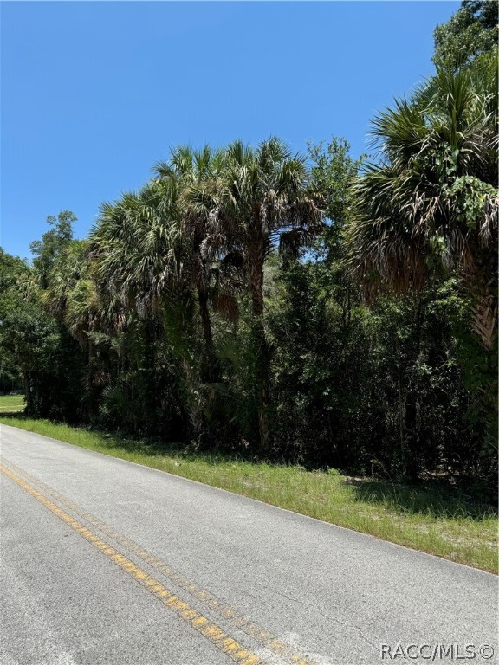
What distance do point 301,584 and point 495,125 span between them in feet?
24.0

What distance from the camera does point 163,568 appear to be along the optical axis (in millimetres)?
4887

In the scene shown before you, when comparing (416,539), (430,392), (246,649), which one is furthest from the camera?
(430,392)

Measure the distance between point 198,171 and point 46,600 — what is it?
43.6 feet

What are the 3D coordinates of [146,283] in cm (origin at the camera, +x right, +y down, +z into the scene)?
(-316, -151, 1491)

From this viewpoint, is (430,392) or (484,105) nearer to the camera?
(484,105)

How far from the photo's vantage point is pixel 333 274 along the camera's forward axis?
12.5m

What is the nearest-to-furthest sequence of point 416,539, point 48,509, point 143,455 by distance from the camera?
point 416,539, point 48,509, point 143,455

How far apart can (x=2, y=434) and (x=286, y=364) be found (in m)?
14.6

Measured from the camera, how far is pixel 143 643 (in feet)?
11.3

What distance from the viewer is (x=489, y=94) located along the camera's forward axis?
7.99 m

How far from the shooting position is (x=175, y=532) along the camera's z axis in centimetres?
618

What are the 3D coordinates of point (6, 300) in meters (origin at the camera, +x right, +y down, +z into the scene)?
(-15.29, -2.04, 30.48)

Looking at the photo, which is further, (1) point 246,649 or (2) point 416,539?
(2) point 416,539

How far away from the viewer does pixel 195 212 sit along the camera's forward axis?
13.7 meters

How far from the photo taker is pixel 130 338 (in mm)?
19344

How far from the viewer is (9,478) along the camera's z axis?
10070mm

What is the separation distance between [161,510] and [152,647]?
4.06m

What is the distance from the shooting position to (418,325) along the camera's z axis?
11414 mm

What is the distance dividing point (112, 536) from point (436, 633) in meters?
3.91

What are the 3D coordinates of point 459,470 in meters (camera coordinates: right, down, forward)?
(4.91, 3.23, 11.33)

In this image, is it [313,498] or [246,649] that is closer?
[246,649]

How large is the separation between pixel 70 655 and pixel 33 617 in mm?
742
